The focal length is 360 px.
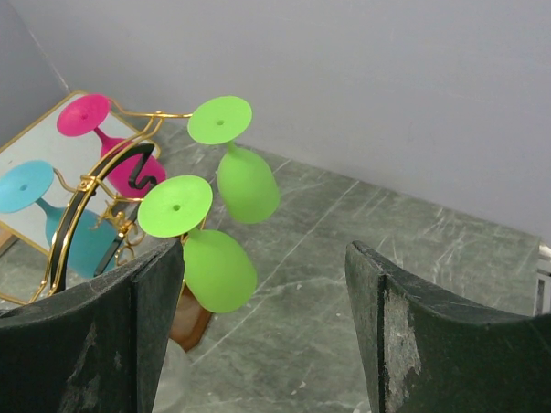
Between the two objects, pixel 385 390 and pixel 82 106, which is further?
pixel 82 106

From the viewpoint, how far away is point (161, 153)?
803mm

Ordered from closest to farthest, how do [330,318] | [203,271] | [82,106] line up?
[203,271], [82,106], [330,318]

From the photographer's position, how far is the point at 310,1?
48.7cm

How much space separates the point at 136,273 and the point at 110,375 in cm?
2.8

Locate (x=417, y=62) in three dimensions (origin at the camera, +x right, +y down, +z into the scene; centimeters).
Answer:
(19.2, -19.5, 48.2)

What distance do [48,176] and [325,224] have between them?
0.435 m

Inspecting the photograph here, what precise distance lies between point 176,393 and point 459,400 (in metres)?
0.363

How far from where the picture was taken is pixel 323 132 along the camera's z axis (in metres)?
0.664

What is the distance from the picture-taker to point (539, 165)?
50.6 centimetres

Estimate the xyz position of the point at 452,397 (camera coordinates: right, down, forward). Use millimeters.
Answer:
(32, 34, 63)

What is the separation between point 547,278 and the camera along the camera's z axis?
1.890 feet

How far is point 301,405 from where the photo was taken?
0.487 metres

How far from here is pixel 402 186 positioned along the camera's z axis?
0.675 metres

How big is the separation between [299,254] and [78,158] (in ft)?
1.514

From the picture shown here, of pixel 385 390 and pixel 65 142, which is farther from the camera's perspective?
pixel 65 142

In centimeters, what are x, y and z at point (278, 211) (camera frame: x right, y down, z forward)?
(0.5, 0.9, 68.3)

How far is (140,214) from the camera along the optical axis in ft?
1.147

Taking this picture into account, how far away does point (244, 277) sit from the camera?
44.9 centimetres

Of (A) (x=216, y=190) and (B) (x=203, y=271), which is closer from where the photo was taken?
(B) (x=203, y=271)

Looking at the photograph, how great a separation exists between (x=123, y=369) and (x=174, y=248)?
0.053 metres

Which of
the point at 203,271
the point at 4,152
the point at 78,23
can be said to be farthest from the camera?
the point at 78,23

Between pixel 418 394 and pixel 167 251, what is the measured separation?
93 mm
